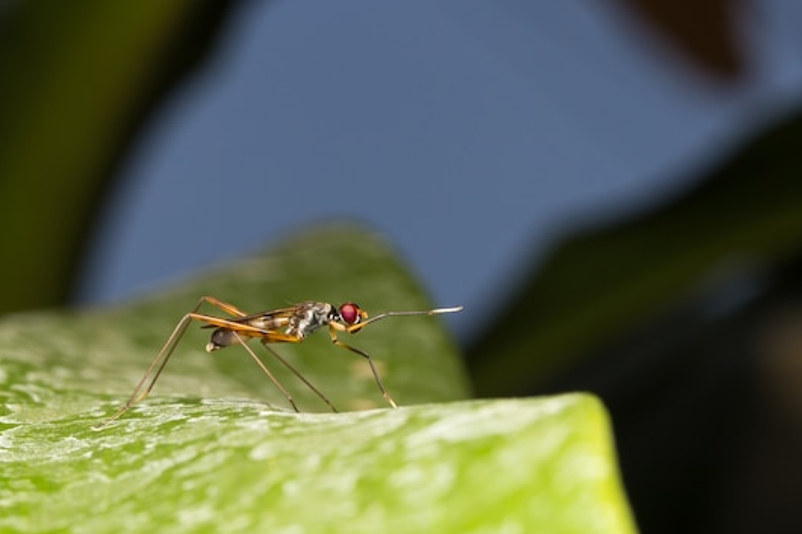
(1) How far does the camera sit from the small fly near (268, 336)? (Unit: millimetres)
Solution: 66 mm
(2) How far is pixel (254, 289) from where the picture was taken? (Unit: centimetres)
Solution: 7.3 cm
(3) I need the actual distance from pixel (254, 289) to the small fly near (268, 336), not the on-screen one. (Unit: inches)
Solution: 0.3 in
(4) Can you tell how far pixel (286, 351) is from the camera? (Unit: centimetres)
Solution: 6.7 cm
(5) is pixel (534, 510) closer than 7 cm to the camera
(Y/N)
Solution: Y
